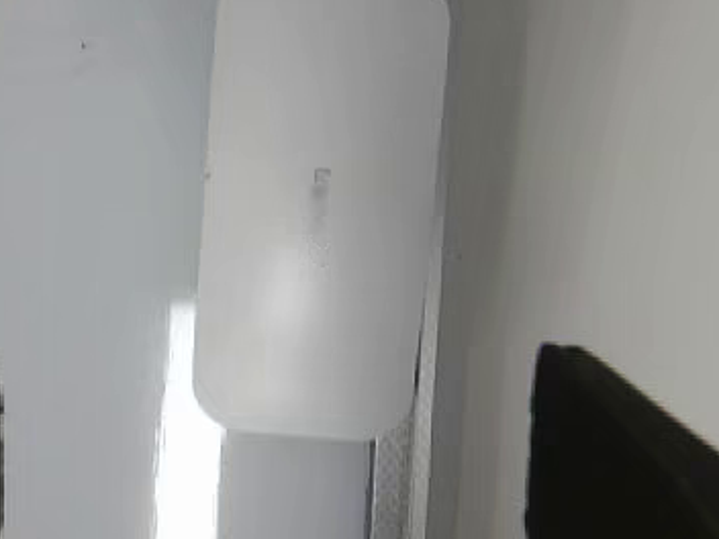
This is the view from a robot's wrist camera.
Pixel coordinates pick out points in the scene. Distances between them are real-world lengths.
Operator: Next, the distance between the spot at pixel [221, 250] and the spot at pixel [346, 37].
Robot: Best guess: 7.3cm.
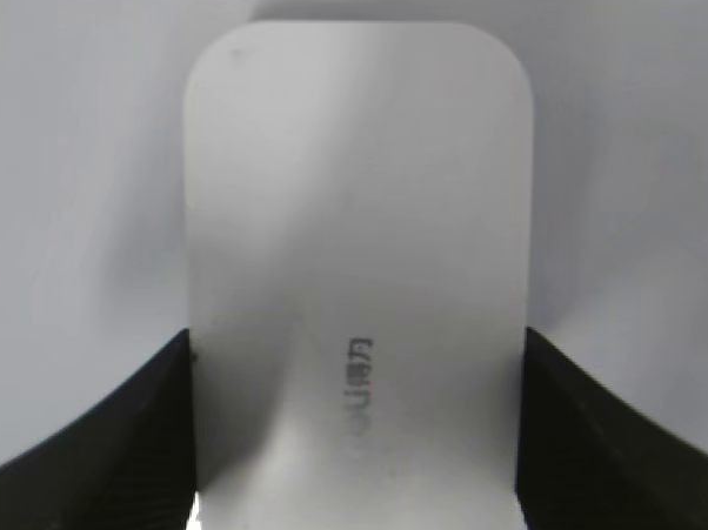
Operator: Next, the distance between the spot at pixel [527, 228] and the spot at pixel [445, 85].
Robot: Best guess: 3.0cm.
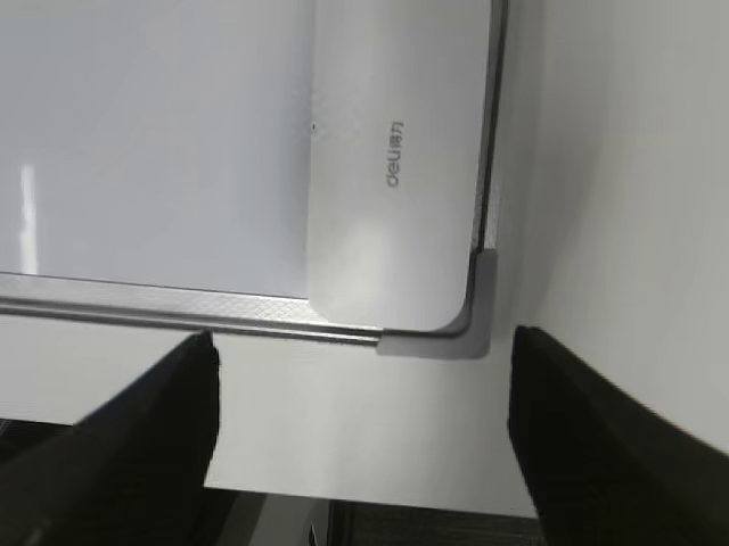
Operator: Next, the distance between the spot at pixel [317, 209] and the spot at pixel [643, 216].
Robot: Best guess: 13.7cm.
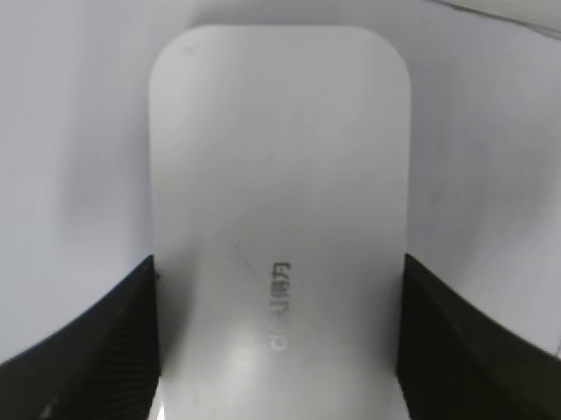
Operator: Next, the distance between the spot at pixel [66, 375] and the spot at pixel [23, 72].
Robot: Best guess: 10.6cm.
